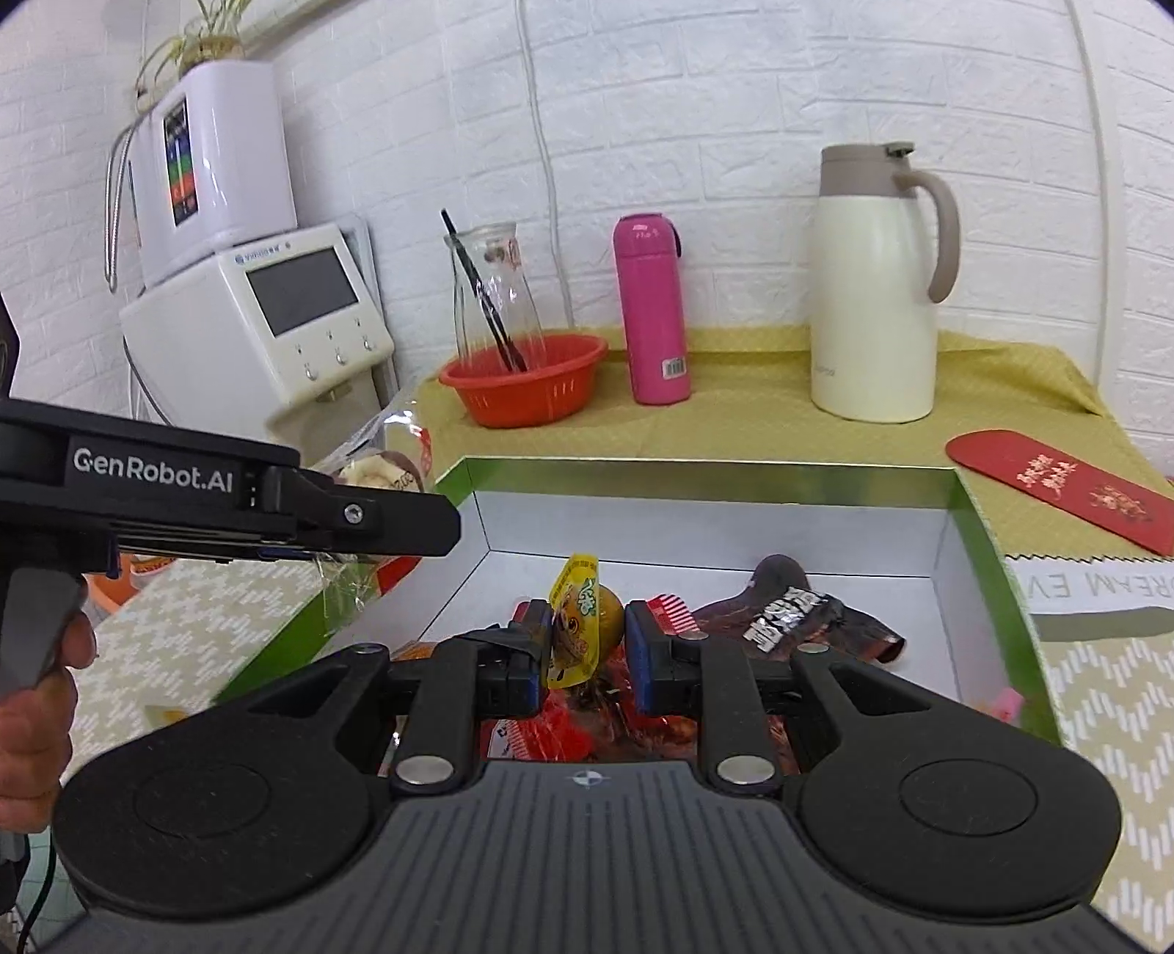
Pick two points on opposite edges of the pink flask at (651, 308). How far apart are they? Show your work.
Real size ~ 6.0 cm
Opposite edges: (622, 312), (681, 305)
Size in pixels = sqrt((681 - 622)**2 + (312 - 305)**2) = 59 px
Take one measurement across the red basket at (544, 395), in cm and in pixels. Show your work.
Real size ~ 14.2 cm
Opposite edges: (462, 400), (596, 367)
Size in pixels = sqrt((596 - 462)**2 + (400 - 367)**2) = 138 px
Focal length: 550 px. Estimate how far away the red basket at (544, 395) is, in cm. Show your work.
Distance = focal length * real size / size in pixels = 550 * 14.2 / 138 = 56.6 cm
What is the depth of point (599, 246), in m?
0.601
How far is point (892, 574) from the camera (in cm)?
26.2
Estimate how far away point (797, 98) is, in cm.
44.1
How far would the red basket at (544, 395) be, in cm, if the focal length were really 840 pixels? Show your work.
Distance = focal length * real size / size in pixels = 840 * 14.2 / 138 = 86.4 cm
